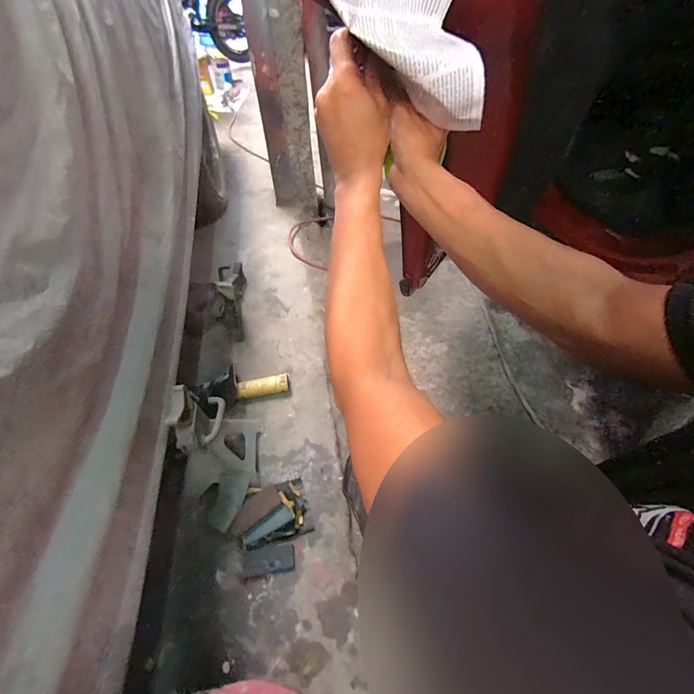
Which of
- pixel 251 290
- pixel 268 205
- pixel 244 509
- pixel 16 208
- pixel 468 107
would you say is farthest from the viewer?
pixel 268 205

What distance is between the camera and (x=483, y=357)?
107.7cm

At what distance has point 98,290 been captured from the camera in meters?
0.495

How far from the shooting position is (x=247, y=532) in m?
0.692

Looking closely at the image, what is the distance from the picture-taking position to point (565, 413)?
0.927 meters

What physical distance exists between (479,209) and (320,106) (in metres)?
0.187

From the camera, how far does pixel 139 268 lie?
0.649 m

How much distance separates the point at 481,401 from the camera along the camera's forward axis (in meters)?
0.957

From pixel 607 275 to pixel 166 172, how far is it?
101.0cm

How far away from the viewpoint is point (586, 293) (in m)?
0.277

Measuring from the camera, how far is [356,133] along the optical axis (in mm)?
307

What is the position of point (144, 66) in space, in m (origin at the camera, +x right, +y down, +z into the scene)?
(-0.545, -0.756, 0.848)

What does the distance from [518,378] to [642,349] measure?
82.2cm

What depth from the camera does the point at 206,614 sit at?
61.3 centimetres

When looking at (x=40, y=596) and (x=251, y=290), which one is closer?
(x=40, y=596)

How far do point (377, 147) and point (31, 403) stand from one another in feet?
1.538

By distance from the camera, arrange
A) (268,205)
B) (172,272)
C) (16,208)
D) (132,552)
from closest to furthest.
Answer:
(16,208)
(132,552)
(172,272)
(268,205)

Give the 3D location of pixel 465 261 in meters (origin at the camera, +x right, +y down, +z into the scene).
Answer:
(0.128, -0.092, 0.339)

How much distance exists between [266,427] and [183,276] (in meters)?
0.469

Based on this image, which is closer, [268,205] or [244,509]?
[244,509]

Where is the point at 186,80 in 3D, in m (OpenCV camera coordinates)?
(-0.623, -1.038, 1.225)

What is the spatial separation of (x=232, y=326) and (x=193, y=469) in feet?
1.761

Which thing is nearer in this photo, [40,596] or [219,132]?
[40,596]
